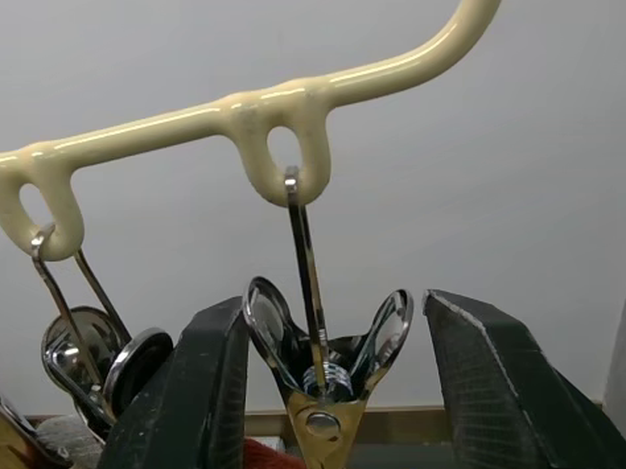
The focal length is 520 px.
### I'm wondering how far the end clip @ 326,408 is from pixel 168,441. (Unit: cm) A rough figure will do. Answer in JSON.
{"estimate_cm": 5}

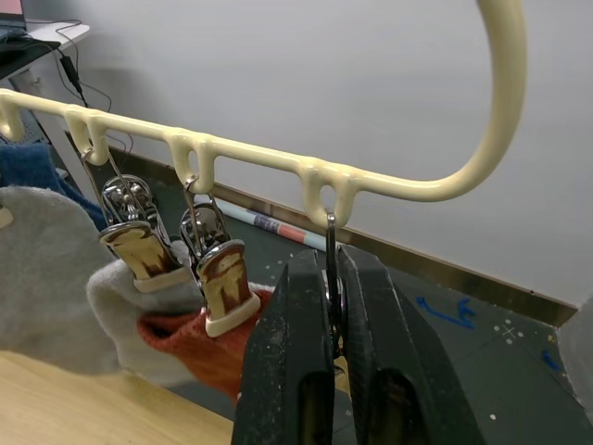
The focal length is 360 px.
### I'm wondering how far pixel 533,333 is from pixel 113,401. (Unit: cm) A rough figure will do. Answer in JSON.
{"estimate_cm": 103}

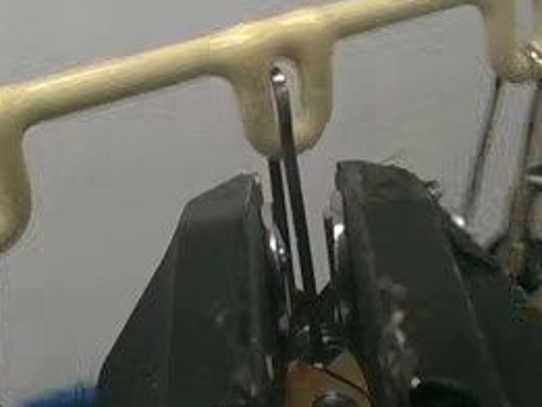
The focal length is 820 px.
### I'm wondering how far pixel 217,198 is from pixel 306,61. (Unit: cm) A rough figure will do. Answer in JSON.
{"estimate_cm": 2}

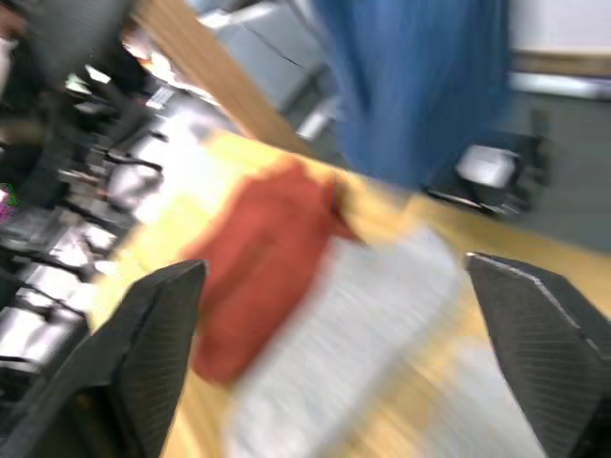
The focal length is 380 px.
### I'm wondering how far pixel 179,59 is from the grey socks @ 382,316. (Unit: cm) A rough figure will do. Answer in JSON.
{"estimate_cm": 33}

